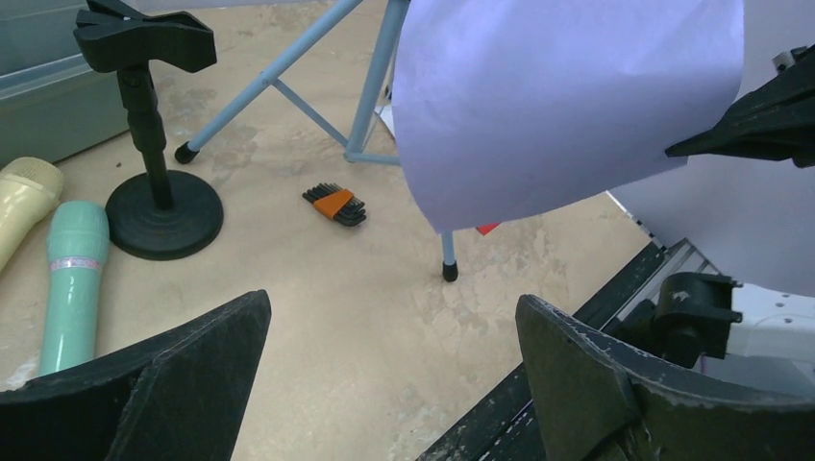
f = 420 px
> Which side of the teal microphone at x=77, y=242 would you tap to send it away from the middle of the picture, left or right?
right
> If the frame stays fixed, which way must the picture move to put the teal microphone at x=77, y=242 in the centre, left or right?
right
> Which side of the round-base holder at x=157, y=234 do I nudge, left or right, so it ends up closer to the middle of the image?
left
